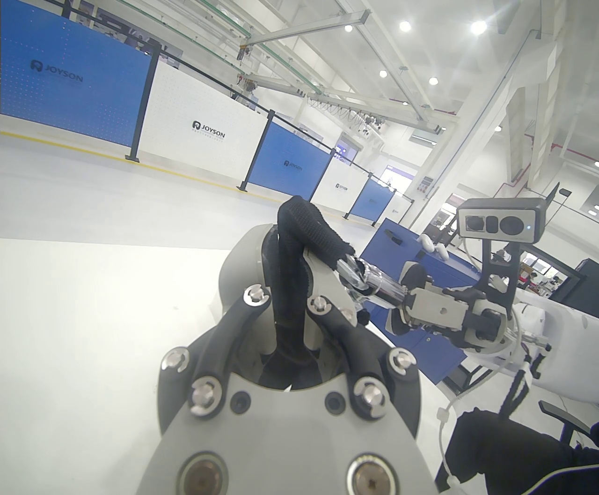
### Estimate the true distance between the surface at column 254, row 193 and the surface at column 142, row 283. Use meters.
about 3.487 meters

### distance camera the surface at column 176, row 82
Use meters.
about 2.459 meters

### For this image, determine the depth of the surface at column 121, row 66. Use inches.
about 82.5 inches

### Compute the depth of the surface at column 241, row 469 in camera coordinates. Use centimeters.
about 4.7 centimeters

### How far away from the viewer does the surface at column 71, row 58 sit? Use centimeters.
about 184.2 centimeters

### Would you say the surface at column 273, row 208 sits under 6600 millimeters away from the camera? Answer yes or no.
yes

